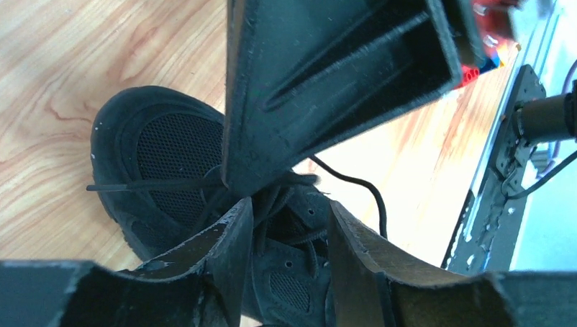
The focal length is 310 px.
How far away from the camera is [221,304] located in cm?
8.4

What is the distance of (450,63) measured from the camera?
83mm

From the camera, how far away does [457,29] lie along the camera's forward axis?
0.252 ft

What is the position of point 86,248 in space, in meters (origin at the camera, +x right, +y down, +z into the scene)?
(-0.125, 0.052, 0.191)

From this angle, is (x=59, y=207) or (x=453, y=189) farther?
(x=453, y=189)

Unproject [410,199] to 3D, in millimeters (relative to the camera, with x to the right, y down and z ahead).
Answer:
(132, 39, 333)

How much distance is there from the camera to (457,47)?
80 millimetres

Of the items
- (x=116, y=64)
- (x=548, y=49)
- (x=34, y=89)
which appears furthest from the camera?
(x=548, y=49)

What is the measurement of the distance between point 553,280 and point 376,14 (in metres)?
0.07

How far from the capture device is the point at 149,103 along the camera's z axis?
0.523 ft

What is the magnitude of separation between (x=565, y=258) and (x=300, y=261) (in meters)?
0.57

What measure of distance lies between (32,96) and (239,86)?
17.2 cm

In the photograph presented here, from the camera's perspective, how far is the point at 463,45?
79 mm

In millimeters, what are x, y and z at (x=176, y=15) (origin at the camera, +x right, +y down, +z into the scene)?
(-82, -109, 230)

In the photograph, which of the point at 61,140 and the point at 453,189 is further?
the point at 453,189

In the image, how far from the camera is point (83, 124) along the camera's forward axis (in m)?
0.20

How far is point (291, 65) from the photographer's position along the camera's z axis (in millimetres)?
86

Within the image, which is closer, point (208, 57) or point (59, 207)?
point (59, 207)

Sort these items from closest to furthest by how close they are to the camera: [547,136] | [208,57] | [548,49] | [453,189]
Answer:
[208,57]
[453,189]
[547,136]
[548,49]

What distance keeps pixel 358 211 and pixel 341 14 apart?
23.7 cm

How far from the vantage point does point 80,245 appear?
190 mm

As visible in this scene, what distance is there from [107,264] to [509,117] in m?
0.51

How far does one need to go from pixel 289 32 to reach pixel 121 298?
2.70 inches
